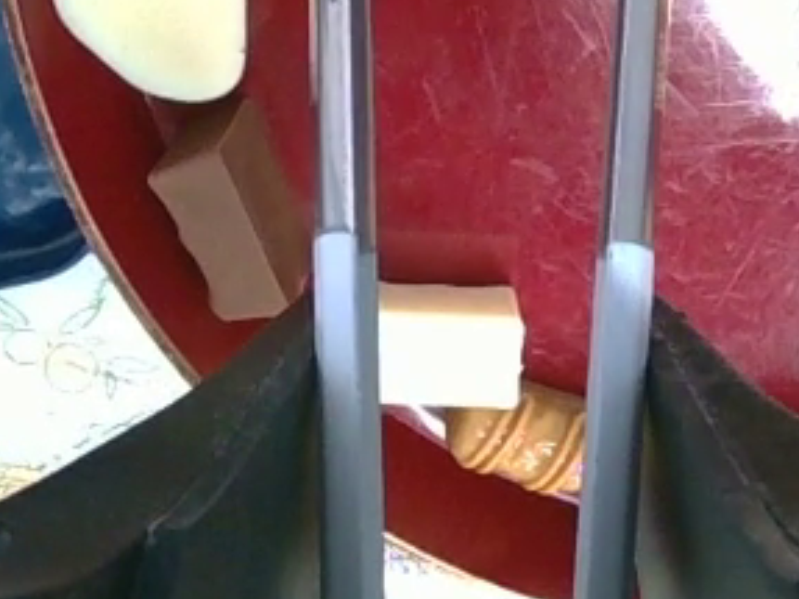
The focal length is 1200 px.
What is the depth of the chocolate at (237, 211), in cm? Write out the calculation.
Physical size ≈ 2.2 cm
Opposite edges: (182, 239), (289, 186)
Apparent size = √((289 − 182)² + (239 − 186)²) = 119 px
Distance from the camera = focal length × physical size / apparent size = 1200 × 2.2 / 119 = 22.2 cm
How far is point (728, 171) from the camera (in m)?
0.231
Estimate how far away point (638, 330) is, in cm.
11.7
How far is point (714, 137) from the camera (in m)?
0.228
